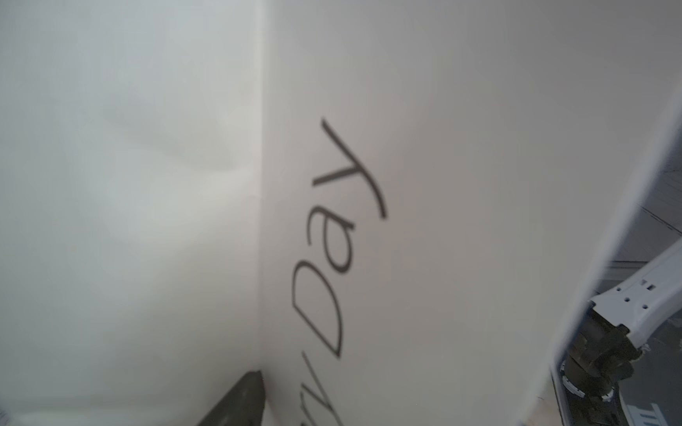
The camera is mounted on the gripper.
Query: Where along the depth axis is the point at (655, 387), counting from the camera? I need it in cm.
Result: approx. 39.3 centimetres
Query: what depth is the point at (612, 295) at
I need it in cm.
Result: approx. 36.1 centimetres
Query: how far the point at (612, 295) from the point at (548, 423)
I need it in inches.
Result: approx. 8.4 inches
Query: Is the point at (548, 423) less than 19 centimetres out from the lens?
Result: no
